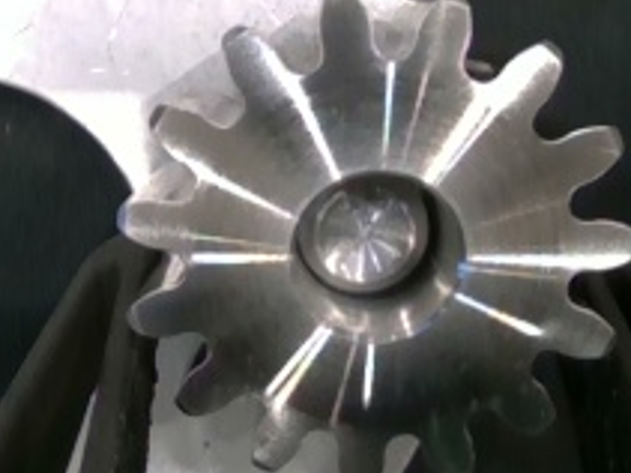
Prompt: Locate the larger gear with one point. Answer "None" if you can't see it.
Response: (375, 243)

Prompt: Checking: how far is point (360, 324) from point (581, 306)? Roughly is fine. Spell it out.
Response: Three centimetres

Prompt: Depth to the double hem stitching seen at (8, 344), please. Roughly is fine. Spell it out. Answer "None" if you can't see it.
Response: None

